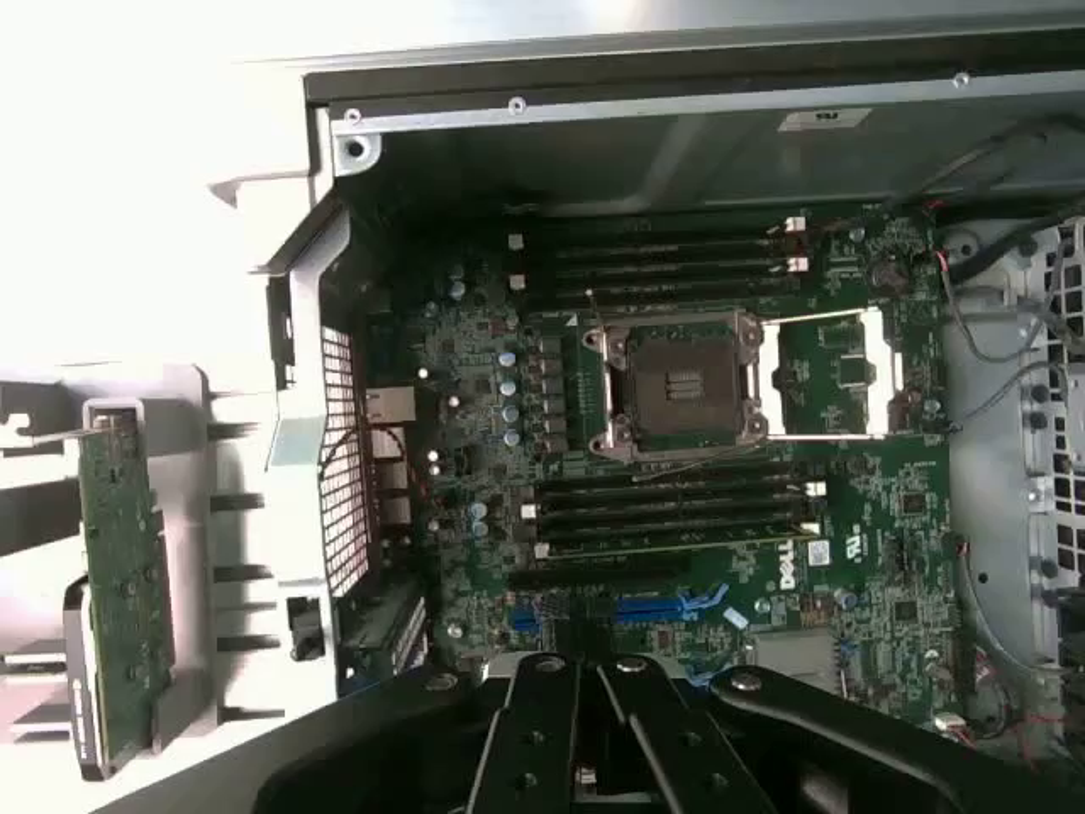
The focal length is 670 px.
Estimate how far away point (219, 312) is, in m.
0.364
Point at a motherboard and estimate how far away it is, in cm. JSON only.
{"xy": [656, 433], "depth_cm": 35.1}
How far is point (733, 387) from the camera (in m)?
0.351
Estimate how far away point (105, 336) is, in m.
0.365
